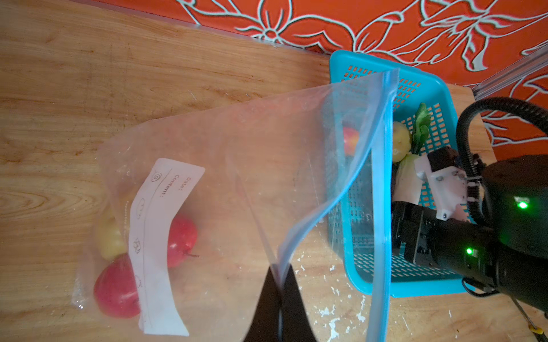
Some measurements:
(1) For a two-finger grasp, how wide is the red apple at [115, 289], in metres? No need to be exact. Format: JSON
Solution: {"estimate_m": 0.05}
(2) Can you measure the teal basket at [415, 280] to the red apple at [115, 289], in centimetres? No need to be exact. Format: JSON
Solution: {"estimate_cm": 36}
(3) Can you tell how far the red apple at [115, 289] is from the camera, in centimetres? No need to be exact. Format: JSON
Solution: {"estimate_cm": 21}
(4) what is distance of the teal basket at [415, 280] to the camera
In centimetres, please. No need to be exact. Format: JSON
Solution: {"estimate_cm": 25}
